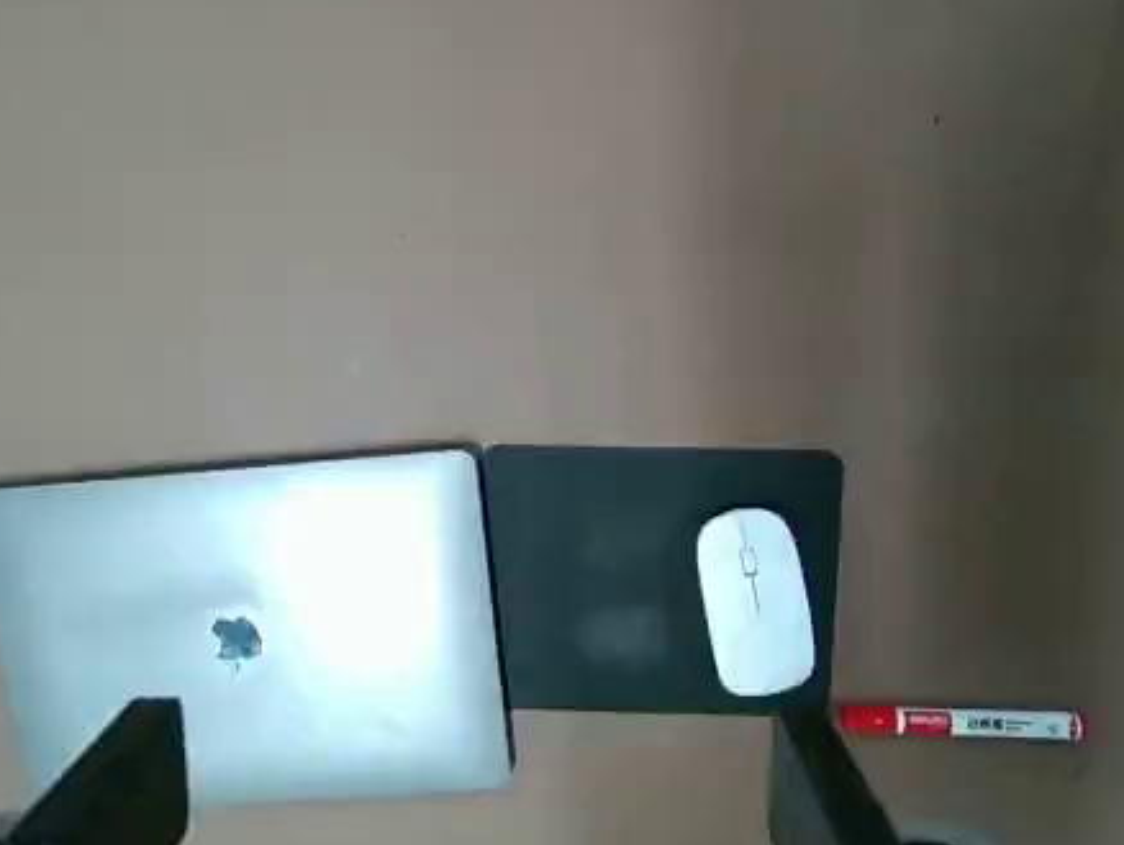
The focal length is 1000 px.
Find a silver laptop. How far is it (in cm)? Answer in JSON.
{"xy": [309, 602], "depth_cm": 59.2}
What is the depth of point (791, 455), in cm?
57.2
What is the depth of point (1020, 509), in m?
0.573
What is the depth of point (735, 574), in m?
0.564
